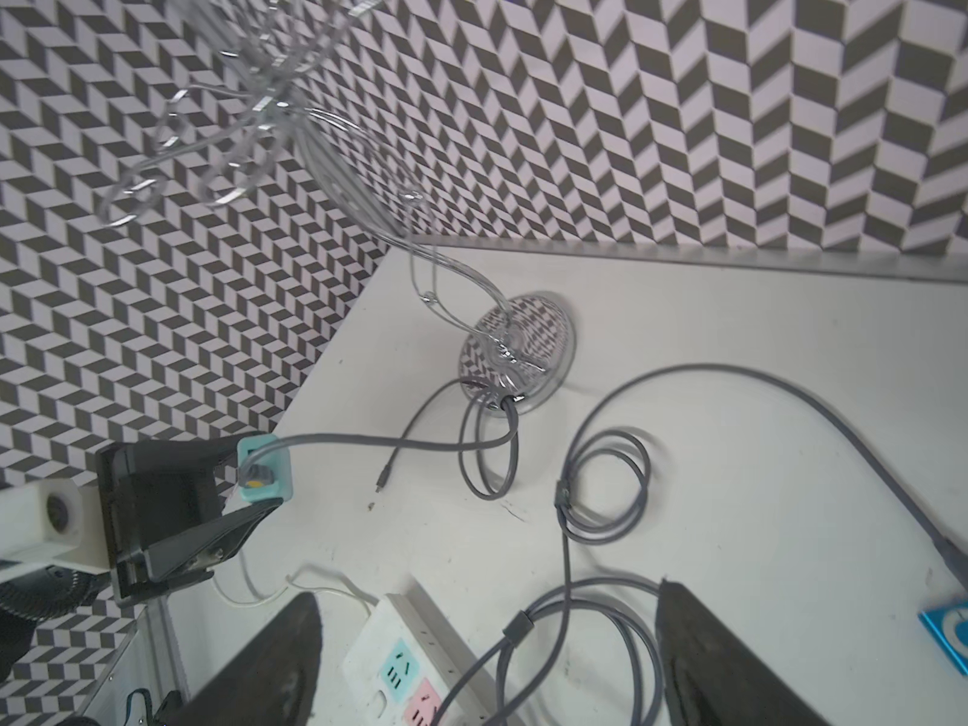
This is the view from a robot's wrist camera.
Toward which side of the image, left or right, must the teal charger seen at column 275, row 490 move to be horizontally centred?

right

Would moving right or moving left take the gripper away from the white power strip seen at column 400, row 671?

right

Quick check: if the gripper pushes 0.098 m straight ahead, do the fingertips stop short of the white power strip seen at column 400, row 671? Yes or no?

yes

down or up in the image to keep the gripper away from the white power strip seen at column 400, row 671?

up

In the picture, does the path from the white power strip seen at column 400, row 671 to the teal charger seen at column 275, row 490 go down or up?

up

